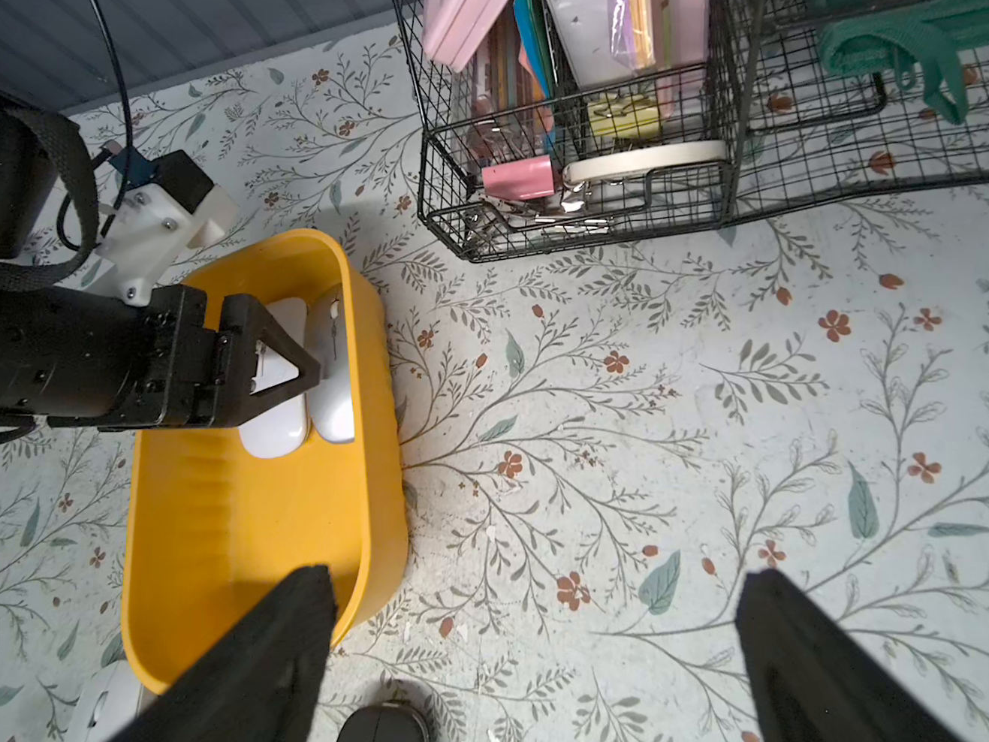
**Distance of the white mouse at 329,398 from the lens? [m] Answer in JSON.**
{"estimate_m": 0.349}

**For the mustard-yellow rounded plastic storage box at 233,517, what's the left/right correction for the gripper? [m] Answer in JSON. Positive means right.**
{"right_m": -0.217}

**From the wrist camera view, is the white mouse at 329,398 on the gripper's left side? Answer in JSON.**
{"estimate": true}

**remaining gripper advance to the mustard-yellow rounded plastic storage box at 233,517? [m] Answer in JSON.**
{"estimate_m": 0.191}

